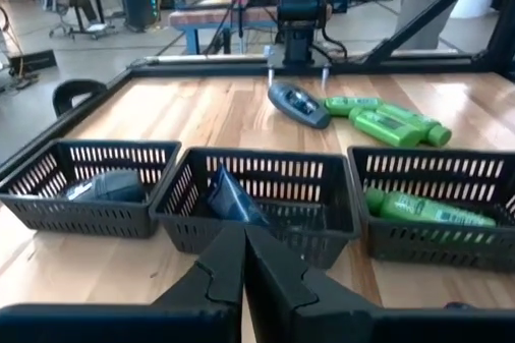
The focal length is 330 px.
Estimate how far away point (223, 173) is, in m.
0.33
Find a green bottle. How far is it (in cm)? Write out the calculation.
Pixel: (437, 133)
Opposite edges: (380, 106), (448, 140)
Apparent size = sqrt((448 - 380)^2 + (140 - 106)^2) = 76 px
Real size: about 10.0 cm
Distance = focal length * real size / apparent size = 330 * 10.0 / 76 = 43.4 cm
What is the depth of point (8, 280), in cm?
28.5
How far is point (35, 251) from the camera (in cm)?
31.2
